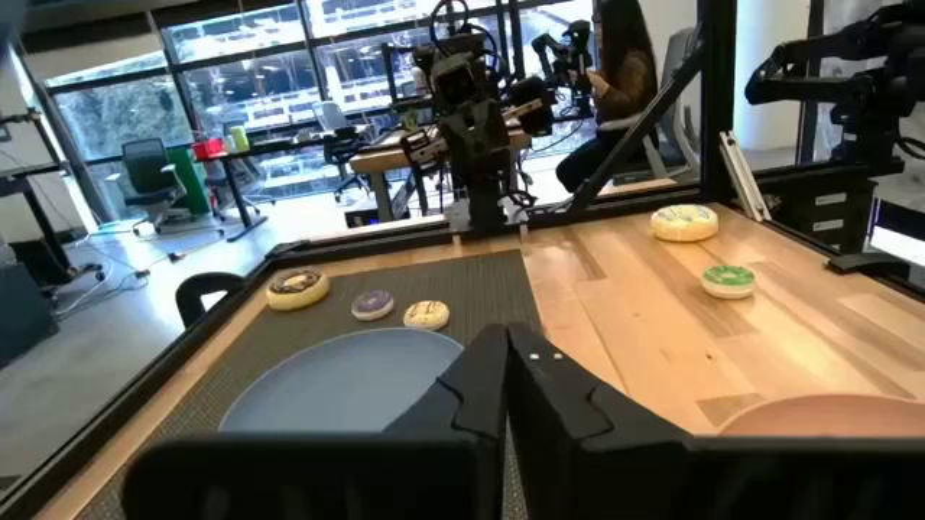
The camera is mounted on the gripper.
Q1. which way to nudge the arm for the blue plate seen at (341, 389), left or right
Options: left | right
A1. left

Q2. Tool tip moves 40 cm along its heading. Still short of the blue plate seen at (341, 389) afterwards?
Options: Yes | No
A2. No

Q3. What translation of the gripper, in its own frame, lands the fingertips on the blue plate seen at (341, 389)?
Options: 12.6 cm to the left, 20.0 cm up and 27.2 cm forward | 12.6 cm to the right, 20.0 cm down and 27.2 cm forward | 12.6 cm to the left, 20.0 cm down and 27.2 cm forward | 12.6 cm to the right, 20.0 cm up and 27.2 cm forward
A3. 12.6 cm to the left, 20.0 cm down and 27.2 cm forward

